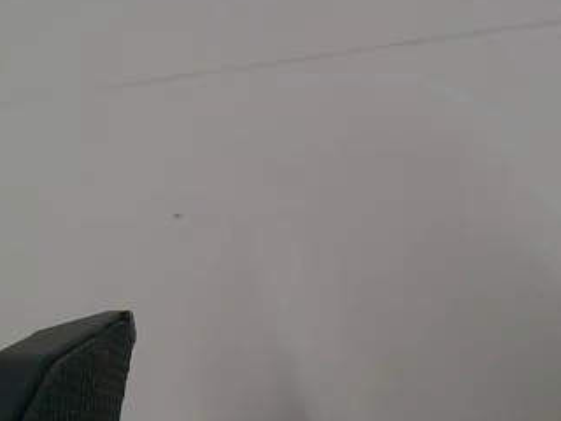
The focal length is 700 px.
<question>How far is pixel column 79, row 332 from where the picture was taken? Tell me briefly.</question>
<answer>9 cm, roughly.</answer>
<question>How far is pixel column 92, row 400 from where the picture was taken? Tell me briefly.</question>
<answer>8 cm, roughly.</answer>
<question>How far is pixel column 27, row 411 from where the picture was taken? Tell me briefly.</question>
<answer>7 cm, roughly.</answer>
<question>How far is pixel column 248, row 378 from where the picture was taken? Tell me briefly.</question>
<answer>17 cm, roughly.</answer>
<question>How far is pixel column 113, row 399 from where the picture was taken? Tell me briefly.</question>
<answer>9 cm, roughly.</answer>
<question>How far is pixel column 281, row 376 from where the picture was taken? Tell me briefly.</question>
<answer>17 cm, roughly.</answer>
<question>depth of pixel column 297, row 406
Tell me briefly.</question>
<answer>Roughly 16 cm from the viewpoint.</answer>
